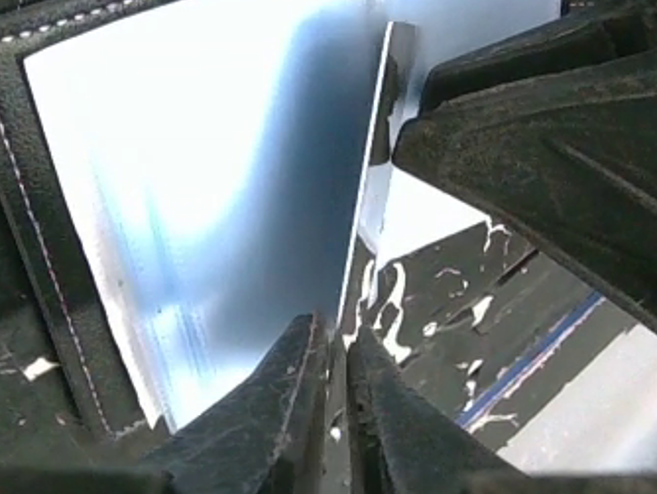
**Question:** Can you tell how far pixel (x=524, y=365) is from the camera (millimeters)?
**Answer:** 347

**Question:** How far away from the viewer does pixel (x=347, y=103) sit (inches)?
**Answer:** 7.1

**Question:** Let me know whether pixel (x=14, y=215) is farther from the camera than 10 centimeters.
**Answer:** yes

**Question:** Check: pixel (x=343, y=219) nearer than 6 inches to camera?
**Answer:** no

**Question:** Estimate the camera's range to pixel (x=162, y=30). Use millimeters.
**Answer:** 139

